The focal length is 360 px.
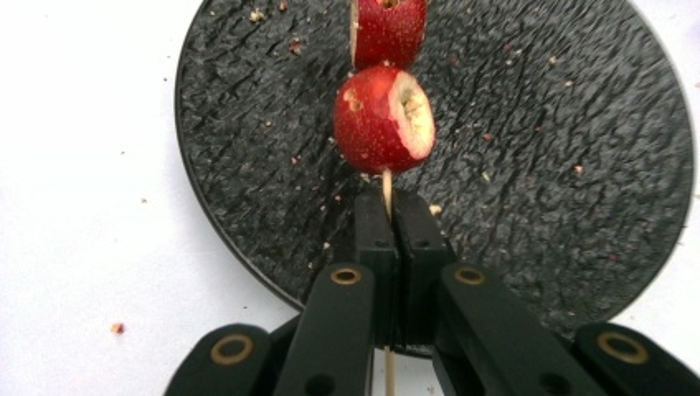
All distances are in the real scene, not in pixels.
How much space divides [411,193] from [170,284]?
0.314 feet

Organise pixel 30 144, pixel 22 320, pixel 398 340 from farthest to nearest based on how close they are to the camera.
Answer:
pixel 30 144 → pixel 22 320 → pixel 398 340

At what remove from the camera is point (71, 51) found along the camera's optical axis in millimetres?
160

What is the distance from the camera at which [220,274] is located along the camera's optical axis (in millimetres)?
135

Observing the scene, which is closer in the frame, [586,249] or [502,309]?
[502,309]

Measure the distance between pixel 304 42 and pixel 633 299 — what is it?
160 mm

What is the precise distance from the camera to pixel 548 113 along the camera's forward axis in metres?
0.159

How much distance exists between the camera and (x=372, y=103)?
0.087m

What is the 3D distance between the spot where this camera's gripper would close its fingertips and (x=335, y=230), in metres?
0.022

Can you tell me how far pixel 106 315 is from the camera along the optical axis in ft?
0.419

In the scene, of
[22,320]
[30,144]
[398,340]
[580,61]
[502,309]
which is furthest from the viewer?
[580,61]

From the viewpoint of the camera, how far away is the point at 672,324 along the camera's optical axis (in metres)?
0.144

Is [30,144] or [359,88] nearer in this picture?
[359,88]

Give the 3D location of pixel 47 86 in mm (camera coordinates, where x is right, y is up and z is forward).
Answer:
(-131, 48, 154)

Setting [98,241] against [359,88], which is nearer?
[359,88]

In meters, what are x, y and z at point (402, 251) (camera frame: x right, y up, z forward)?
(0.012, -0.012, 0.083)

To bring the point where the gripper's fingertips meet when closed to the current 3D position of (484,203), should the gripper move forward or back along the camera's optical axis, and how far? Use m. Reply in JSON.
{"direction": "forward", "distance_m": 0.029}

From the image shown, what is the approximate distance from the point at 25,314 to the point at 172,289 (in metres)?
0.050

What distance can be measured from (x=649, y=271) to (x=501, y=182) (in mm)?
59

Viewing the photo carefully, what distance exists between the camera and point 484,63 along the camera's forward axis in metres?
0.166

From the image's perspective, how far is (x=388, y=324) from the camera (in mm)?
81

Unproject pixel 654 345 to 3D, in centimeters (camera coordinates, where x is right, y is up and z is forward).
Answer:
(4.8, -2.3, 5.6)

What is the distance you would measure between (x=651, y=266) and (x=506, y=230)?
50mm

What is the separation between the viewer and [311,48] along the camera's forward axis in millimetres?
157

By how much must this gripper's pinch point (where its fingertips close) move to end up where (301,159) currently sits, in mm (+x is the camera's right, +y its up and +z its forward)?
(-29, 23, 26)

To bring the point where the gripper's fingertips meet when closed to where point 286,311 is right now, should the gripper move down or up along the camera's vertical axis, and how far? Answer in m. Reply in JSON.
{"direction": "down", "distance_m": 0.035}

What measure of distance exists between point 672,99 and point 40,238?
262 millimetres
